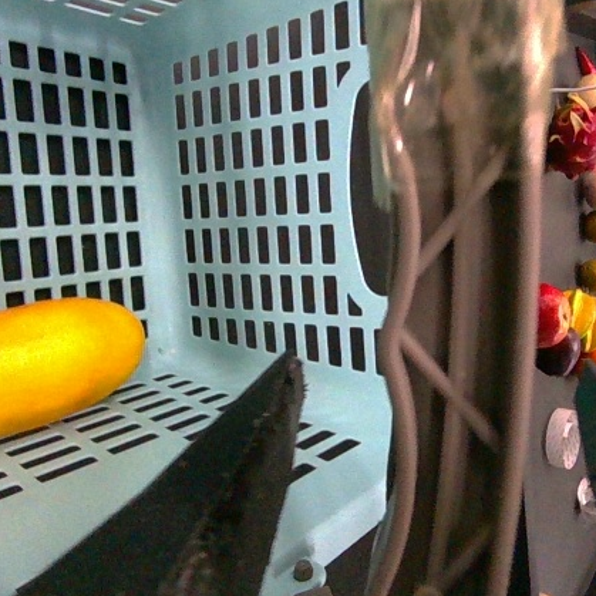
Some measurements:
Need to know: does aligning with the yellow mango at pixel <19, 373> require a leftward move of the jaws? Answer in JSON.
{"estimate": true}
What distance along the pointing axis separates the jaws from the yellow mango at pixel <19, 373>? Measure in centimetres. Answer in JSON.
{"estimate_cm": 10.9}
